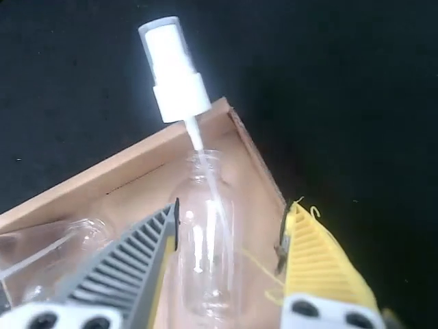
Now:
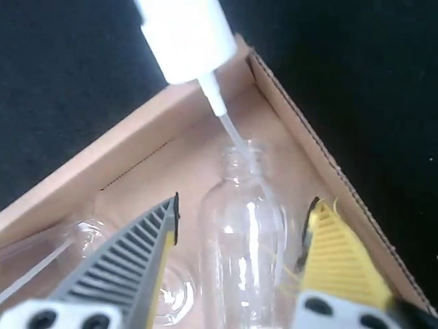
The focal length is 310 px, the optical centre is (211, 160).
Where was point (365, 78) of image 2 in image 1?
[315, 134]
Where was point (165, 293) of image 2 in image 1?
hidden
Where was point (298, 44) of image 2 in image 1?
[269, 103]
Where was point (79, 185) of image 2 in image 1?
[93, 188]
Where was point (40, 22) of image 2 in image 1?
[76, 58]
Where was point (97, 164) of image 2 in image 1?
[110, 173]
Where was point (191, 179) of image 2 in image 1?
[178, 195]
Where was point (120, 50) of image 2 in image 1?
[137, 89]
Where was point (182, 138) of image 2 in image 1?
[175, 161]
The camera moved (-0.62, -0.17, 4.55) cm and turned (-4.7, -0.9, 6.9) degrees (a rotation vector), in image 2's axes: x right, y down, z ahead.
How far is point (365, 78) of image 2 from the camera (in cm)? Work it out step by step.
Same point in image 1: (315, 134)
Lens distortion: small
Corrected for the turn = (315, 134) rotated by (4.7, 0.9, -6.9) degrees = (316, 95)
Shift in x = 316 - 365 = -49 px
Pixels from centre = 316 - 211 = 105 px
Depth = (focal length · move right - pixels from centre · move ahead) / shift = (310 · (-0.62) - 105 · 4.55) / (-49) = (-192.2 - 477.75) / (-49) = -669.95 / (-49) = 13.7 cm
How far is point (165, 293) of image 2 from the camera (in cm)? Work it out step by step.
Same point in image 1: hidden, so can't triangulate
Depth ≈ 17.2 cm
